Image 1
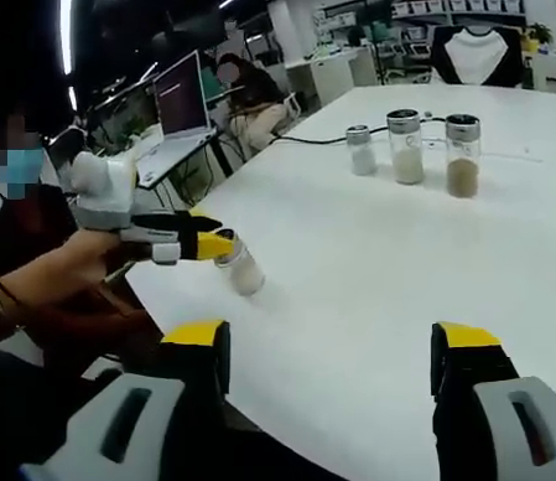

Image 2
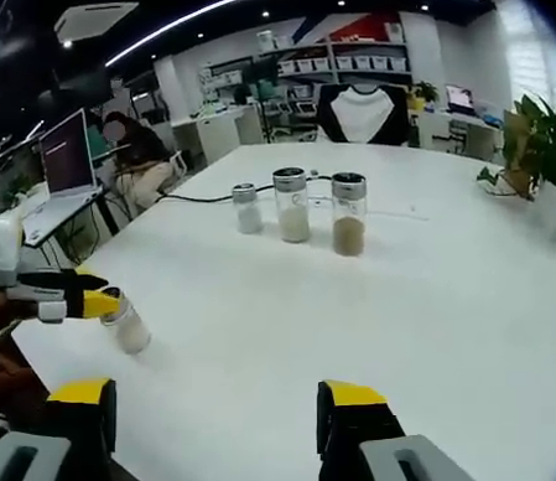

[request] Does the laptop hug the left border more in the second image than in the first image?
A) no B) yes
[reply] B
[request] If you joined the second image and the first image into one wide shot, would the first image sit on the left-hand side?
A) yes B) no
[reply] A
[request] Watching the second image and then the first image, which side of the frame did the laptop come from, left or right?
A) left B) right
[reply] A
